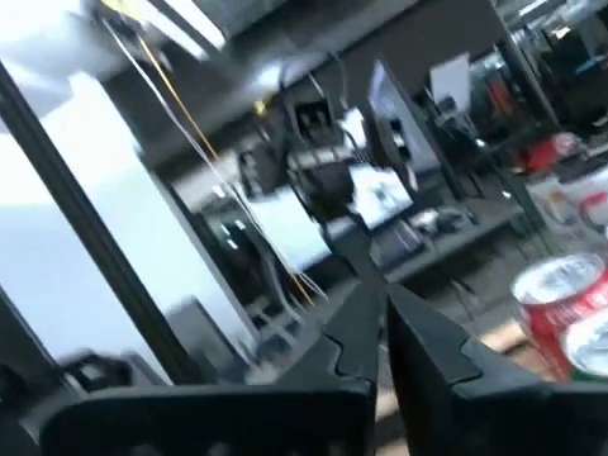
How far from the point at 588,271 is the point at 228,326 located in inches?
135.50

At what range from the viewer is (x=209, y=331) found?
3.354 m

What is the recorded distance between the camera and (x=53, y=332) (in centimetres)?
259.2

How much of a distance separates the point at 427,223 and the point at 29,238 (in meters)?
2.531

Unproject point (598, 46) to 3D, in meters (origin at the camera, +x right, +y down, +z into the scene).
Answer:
(1.672, -1.039, 2.152)

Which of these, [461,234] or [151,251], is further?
[151,251]

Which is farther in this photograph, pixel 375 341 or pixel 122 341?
pixel 122 341

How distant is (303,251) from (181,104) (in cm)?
160.4

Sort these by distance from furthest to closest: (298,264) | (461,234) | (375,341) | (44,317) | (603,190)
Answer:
1. (298,264)
2. (44,317)
3. (461,234)
4. (603,190)
5. (375,341)

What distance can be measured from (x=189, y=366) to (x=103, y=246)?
9.38 inches

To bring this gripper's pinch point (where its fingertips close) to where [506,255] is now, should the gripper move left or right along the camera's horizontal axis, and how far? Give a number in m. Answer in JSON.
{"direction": "right", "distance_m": 0.515}

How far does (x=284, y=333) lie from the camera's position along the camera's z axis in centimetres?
312.5

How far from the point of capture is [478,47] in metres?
3.097

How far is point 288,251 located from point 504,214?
2.407m

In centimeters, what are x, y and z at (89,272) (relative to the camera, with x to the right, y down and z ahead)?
(-139.3, 29.4, 285.7)

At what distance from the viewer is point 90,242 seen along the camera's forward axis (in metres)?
0.680

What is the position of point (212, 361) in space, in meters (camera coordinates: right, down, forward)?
(-0.704, 1.039, 3.296)

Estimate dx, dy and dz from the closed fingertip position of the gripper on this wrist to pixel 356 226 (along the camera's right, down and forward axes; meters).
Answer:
(0.083, -0.022, 0.707)

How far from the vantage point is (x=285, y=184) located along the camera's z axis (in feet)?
1.448

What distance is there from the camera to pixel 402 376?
0.083 meters

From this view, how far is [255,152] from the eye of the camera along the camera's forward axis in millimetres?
442

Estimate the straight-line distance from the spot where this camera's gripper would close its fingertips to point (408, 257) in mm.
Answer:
1089

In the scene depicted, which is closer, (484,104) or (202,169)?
(484,104)

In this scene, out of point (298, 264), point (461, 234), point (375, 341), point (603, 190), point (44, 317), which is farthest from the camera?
point (298, 264)

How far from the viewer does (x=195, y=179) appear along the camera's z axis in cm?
362.2

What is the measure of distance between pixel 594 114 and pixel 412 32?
1706 mm

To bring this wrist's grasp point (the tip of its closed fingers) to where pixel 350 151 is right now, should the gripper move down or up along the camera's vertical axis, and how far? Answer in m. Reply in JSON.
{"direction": "up", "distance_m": 0.104}
